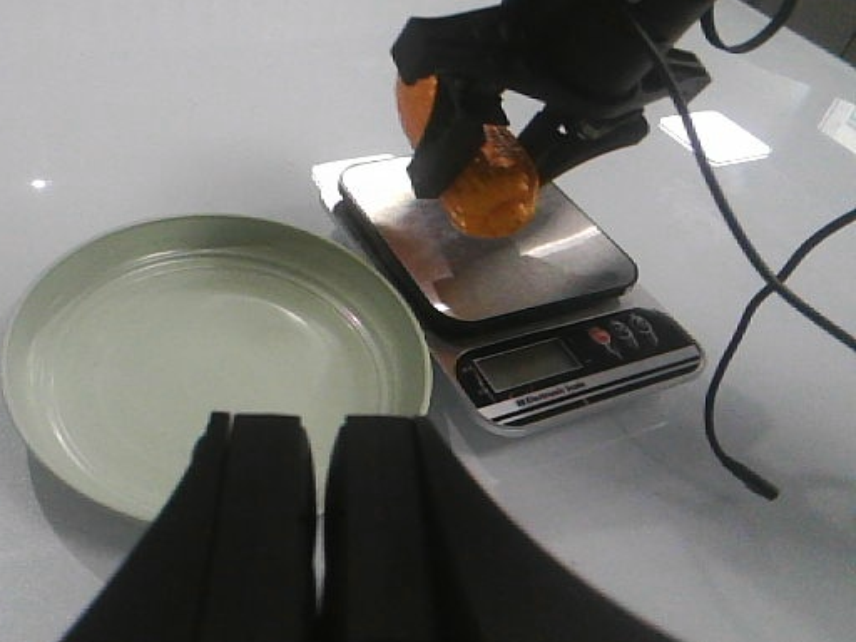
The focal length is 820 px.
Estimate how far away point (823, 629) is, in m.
0.35
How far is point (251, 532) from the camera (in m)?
0.09
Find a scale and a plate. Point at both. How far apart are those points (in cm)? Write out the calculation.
Scale: pixel (542, 326), depth ≈ 43.5 cm
Plate: pixel (174, 320), depth ≈ 42.4 cm
Offset across the image ≈ 19.3 cm
Depth offset = 43.5 - 42.4 = 1.1 cm
Straight-line distance = √(offset across the image² + depth offset²) = √(19.3² + 1.1²) = 19.3 cm
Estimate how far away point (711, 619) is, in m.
0.35
